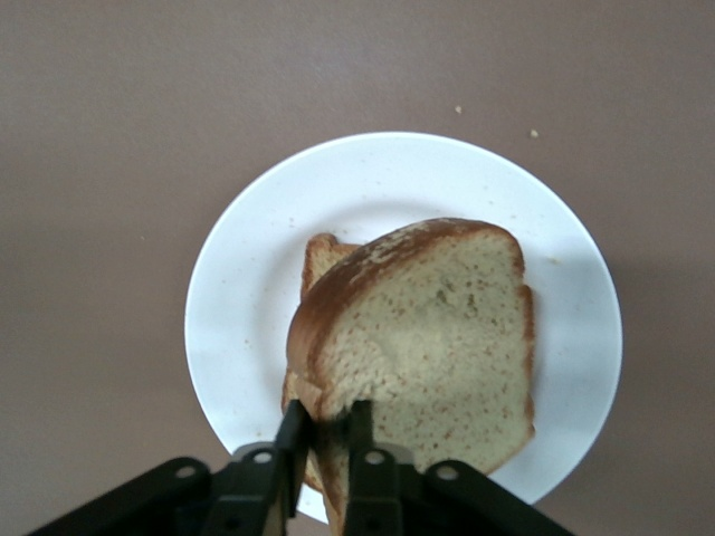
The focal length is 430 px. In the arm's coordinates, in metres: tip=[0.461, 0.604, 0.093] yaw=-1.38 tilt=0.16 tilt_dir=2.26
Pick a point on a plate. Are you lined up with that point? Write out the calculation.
Plate: at (361, 187)
Spot straight below the gripper: (331, 427)
Offset right in the picture ≈ 0.004 m
Offset up in the picture ≈ 0.089 m
Picture right, in the arm's axes = (cos(yaw), sin(yaw)) = (cos(-1.38), sin(-1.38)) = (0.190, -0.982)
Picture up, in the arm's axes = (-sin(yaw), cos(yaw)) = (0.982, 0.190)
Move = offset right * picture right + offset up * picture up = 0.004 * (0.190, -0.982) + 0.089 * (0.982, 0.190) = (0.088, 0.013) m
Goal = tip + move = (0.461, 0.604) + (0.088, 0.013) = (0.549, 0.617) m
Length of the move = sqrt(0.088^2 + 0.013^2) = 0.089 m
Lined up (within 0.02 m)? 0.089 >= 0.02, so no
